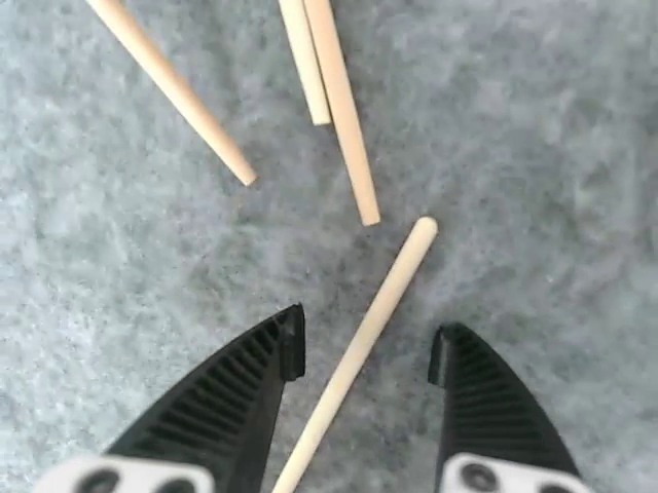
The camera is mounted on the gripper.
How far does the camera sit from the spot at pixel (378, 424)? 5.0 in
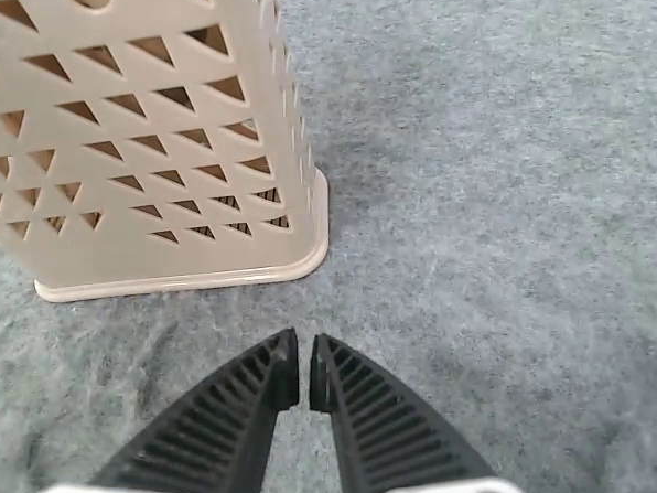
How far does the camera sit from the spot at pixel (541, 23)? 11.8 in
